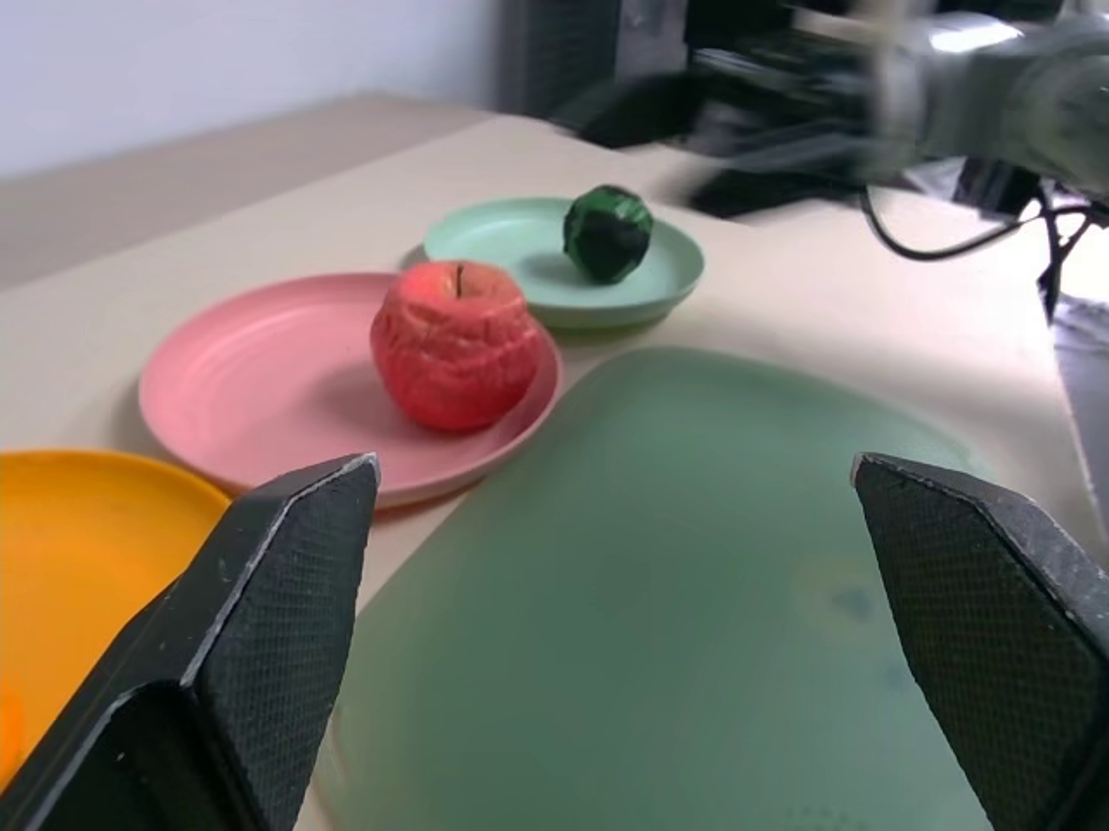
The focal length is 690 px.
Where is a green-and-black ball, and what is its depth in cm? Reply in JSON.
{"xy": [607, 231], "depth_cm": 43.7}
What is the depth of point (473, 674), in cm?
21.8
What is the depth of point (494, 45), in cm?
112.9
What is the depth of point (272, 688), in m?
0.067
